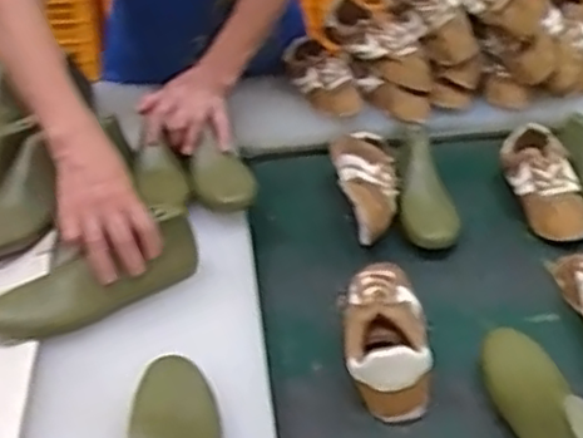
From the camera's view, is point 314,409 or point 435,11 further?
point 435,11

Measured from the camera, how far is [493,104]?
1331 mm

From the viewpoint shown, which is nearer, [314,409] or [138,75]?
[314,409]

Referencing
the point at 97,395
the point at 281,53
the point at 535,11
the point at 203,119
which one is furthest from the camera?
the point at 281,53

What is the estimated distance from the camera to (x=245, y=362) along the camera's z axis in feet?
2.85

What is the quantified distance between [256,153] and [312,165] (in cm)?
11.9

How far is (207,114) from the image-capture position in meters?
1.11

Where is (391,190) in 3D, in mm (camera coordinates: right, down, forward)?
(136, -39, 1117)

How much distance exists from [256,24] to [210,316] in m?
0.50

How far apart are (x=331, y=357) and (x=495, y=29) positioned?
0.69m

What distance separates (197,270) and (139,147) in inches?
9.35

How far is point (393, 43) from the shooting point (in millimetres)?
1361

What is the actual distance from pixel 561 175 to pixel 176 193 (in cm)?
53.3

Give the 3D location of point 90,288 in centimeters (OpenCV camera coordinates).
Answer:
(-21.6, 7.4, 90.0)

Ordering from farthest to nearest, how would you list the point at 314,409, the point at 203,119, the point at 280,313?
the point at 203,119, the point at 280,313, the point at 314,409

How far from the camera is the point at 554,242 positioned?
110.4cm

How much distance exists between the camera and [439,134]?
4.360 feet

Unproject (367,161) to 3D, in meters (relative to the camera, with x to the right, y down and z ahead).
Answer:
(0.106, -0.080, 1.138)

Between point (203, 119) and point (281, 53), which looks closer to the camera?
point (203, 119)

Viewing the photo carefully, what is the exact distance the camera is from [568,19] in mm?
1377

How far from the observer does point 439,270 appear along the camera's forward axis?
106.0 centimetres

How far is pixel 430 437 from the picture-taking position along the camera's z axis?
2.718 ft

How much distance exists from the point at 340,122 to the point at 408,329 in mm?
515
